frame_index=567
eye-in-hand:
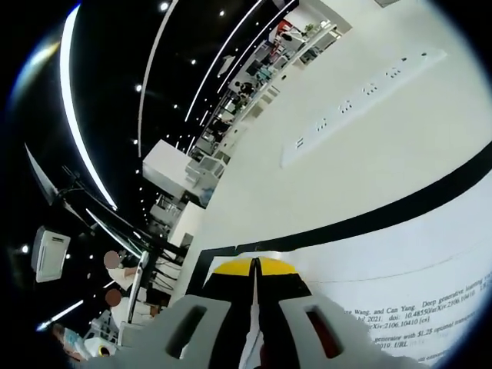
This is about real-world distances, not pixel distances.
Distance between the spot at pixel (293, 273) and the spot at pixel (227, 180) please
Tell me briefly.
Just about 0.430 metres.
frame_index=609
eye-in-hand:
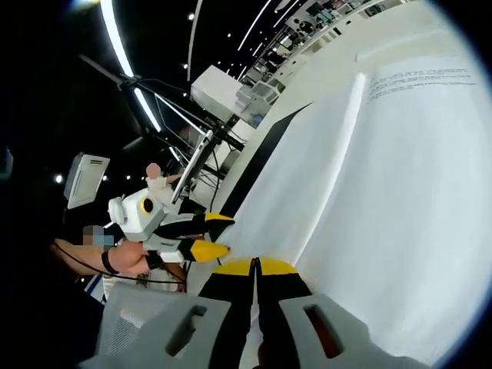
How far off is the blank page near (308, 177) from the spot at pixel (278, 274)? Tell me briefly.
It comes to 0.099 metres.
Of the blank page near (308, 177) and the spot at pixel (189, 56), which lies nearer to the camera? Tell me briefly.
Looks like the blank page near (308, 177).
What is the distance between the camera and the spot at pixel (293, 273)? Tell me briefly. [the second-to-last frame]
0.085 metres from the camera.
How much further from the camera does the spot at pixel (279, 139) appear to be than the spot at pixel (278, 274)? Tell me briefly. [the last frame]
The spot at pixel (279, 139) is farther by 0.213 metres.
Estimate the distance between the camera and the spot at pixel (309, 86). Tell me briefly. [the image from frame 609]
It's about 0.353 metres away.
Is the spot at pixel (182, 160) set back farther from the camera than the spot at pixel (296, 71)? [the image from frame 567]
yes
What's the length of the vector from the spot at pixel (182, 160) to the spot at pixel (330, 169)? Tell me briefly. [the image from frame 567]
4.743 metres
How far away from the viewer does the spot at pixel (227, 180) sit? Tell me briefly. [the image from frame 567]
It's 0.496 metres away.
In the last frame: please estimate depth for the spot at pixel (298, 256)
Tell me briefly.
Looks like 0.103 metres.
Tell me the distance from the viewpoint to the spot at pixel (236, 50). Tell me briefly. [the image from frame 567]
4.081 metres, roughly.
